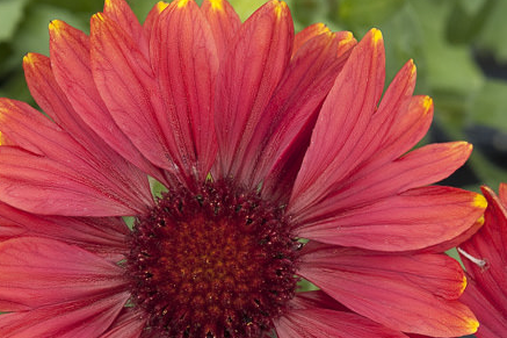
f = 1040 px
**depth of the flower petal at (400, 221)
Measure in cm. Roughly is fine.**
14 centimeters.

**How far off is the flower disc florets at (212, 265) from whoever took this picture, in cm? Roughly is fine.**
16 centimeters.

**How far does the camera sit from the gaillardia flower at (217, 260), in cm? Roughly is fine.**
16 centimeters.

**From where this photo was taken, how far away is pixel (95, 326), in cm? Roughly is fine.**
15 centimeters.

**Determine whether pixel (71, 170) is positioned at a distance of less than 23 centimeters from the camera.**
Yep.

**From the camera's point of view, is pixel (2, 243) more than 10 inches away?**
Nope.

